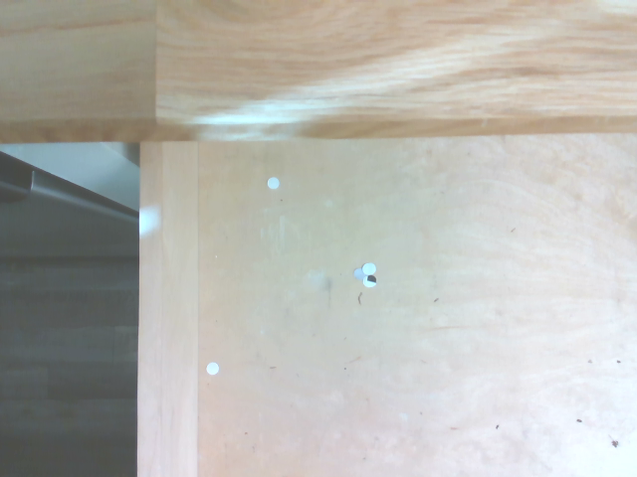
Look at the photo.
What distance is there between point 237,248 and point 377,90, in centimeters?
20.0 centimeters
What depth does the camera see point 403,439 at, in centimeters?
38.9 centimeters
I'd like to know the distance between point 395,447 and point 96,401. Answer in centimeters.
113.0 centimeters
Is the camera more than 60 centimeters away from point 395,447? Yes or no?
No
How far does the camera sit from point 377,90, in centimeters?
22.2 centimeters
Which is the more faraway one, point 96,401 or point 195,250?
Point 96,401
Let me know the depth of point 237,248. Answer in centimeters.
39.6 centimeters
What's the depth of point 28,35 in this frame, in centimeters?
22.5 centimeters
